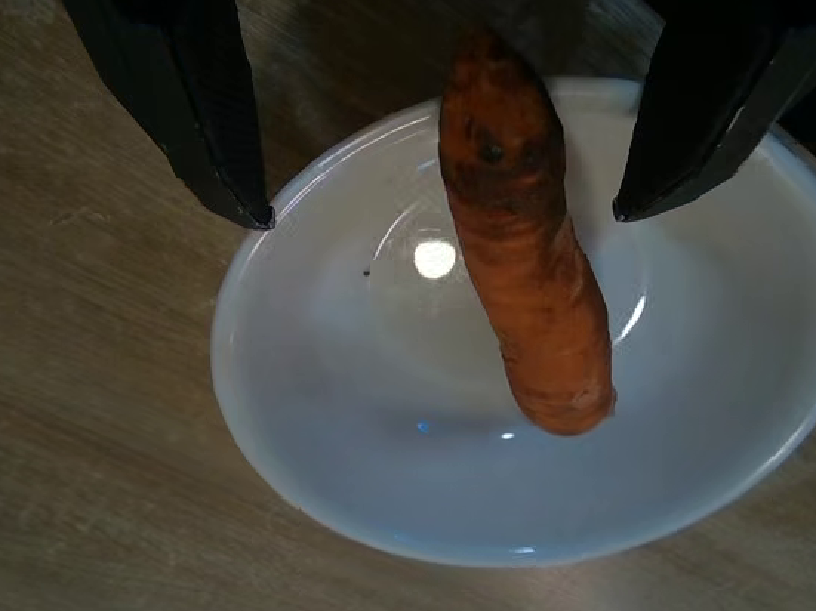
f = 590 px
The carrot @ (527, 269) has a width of 2.2 centimetres.
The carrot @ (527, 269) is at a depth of 11.9 centimetres.
